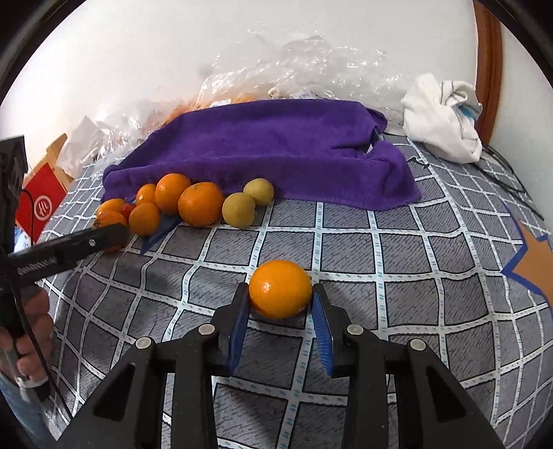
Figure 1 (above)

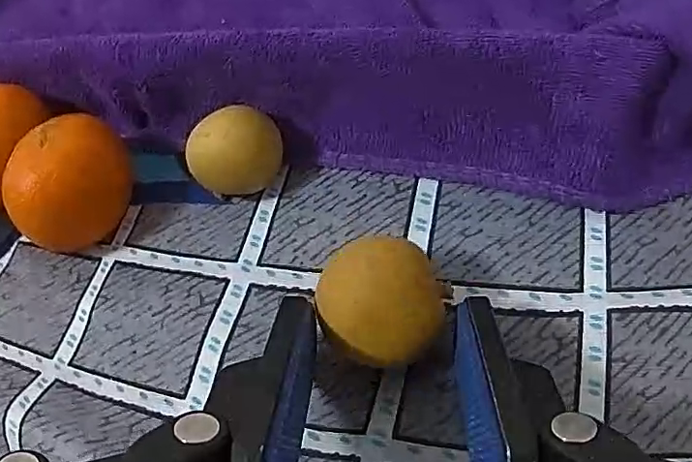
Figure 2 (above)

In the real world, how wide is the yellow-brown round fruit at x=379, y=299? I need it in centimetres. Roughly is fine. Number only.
3
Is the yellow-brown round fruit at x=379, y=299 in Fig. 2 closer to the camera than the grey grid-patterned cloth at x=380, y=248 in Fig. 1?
Yes
